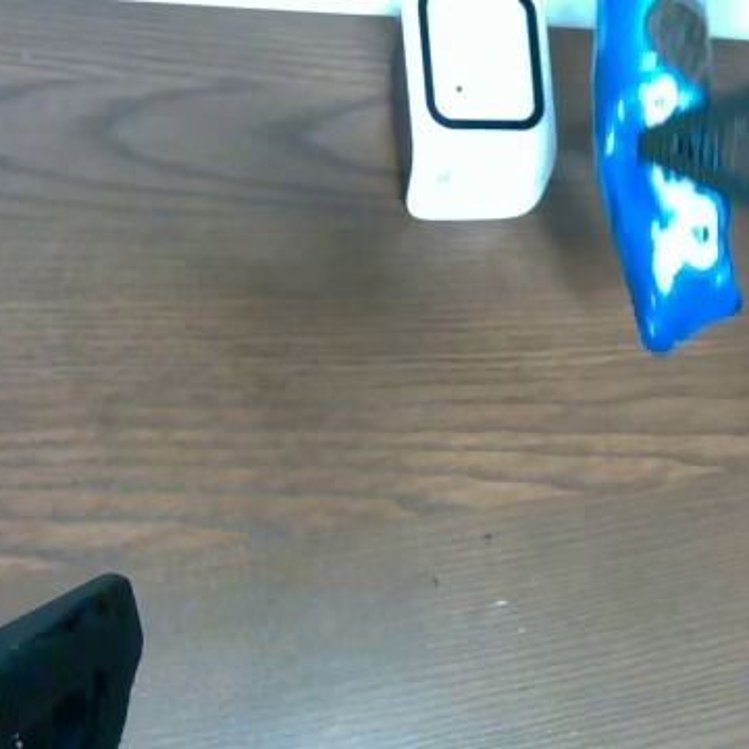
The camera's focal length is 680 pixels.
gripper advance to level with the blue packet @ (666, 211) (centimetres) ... 22.4
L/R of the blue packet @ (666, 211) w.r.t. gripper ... right
